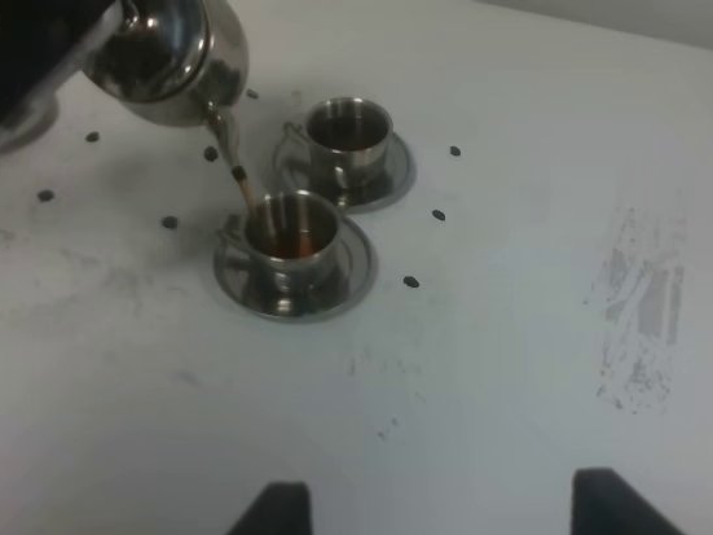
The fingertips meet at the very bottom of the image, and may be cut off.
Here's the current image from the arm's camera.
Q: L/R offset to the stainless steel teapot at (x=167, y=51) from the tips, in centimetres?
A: 11.0 to the left
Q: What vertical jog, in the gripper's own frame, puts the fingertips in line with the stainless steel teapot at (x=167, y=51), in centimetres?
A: 4.9 up
